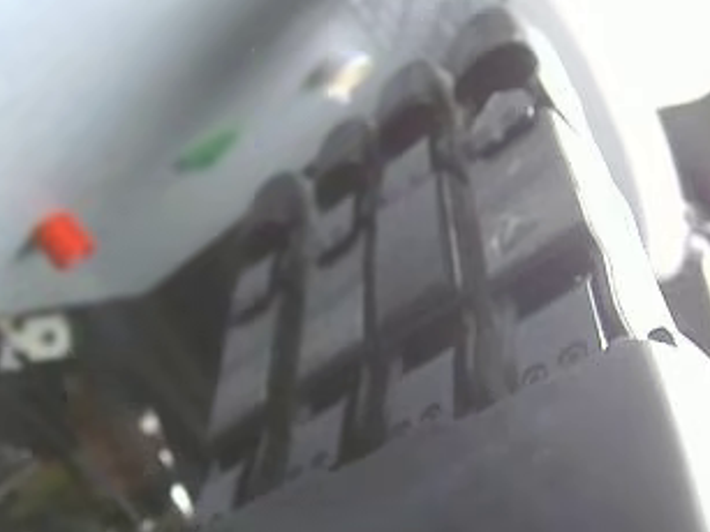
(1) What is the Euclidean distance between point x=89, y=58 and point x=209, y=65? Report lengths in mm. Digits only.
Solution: 121
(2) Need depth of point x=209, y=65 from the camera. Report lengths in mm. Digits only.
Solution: 479
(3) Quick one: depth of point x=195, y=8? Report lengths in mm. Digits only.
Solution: 398
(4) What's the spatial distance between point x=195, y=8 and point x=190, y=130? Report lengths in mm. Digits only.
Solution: 174
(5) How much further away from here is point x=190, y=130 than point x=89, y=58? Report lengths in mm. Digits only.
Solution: 199
